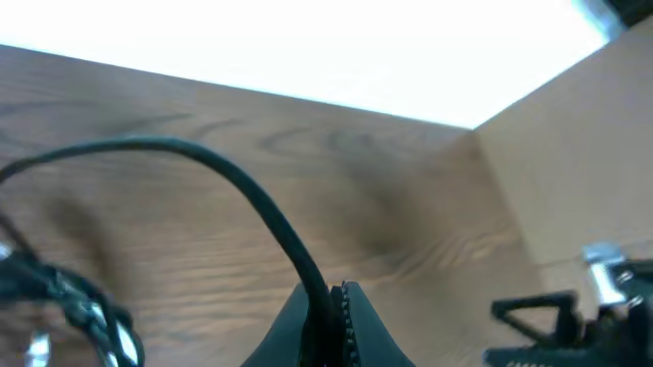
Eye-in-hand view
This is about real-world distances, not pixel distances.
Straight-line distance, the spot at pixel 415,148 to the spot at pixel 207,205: 49.7 cm.
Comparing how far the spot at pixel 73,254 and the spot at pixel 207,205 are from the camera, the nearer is the spot at pixel 73,254.
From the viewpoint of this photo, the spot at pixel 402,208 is 63.7 cm away.
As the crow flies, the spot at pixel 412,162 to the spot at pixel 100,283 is 58.8 cm.
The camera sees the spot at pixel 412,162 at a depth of 72.1 cm.
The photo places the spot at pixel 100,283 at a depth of 32.1 cm.
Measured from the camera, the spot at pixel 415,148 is 75.4 cm away.
